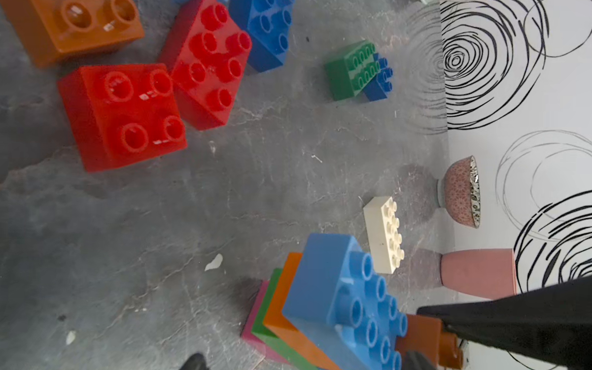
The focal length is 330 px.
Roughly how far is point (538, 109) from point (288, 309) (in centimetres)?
74.8

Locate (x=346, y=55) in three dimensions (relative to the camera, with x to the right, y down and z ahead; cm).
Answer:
(4.1, -9.8, 26.3)

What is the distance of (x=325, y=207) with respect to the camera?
0.846 feet

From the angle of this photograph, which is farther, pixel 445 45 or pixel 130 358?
pixel 445 45

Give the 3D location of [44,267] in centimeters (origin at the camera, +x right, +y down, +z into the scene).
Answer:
(-8.1, 2.5, 11.0)

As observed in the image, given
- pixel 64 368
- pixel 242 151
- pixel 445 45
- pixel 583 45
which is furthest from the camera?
pixel 445 45

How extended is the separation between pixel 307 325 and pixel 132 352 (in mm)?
71

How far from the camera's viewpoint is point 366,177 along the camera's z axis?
1.079ft

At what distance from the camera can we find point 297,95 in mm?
236

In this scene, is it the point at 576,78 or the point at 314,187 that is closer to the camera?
the point at 314,187

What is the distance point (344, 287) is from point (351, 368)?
4.2 cm

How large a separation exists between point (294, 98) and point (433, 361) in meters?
0.17

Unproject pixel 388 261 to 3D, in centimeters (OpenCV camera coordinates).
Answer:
(8.9, 6.8, 31.6)

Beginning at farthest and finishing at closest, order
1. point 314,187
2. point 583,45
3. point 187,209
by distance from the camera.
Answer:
point 583,45 > point 314,187 > point 187,209

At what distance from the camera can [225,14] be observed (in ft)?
0.49

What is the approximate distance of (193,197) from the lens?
0.16 meters

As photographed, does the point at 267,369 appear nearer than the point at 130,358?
No

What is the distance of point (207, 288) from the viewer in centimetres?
16.2

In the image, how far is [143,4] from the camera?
0.14 m

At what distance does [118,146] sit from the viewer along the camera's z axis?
0.11 meters

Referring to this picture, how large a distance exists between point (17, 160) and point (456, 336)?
0.614ft

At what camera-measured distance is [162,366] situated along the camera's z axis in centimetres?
14.1

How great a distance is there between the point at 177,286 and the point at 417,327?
110mm
